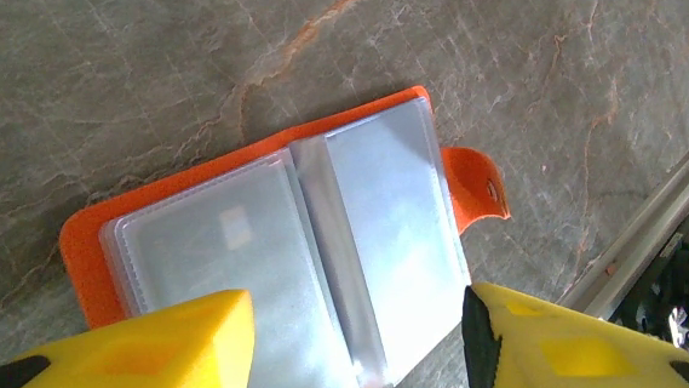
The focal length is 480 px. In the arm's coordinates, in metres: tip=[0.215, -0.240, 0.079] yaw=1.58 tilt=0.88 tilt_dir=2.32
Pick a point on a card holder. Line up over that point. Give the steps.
Card holder: at (368, 205)
Going straight down, the gripper lands at: (236, 274)
Error right in the image ~ 0.051 m
Error up in the image ~ 0.017 m
Image right, in the arm's axes = (cos(yaw), sin(yaw)) = (cos(1.58), sin(1.58)) = (-0.009, 1.000)
Image up, in the arm's axes = (-sin(yaw), cos(yaw)) = (-1.000, -0.009)
Move = error right * image right + error up * image up = 0.051 * (-0.009, 1.000) + 0.017 * (-1.000, -0.009) = (-0.017, 0.051) m
Target = tip + move = (0.215, -0.240) + (-0.017, 0.051) = (0.198, -0.189) m
Length of the move = sqrt((-0.017)**2 + 0.051**2) = 0.054 m
Already lined up (within 0.02 m)? 0.054 >= 0.02, so no
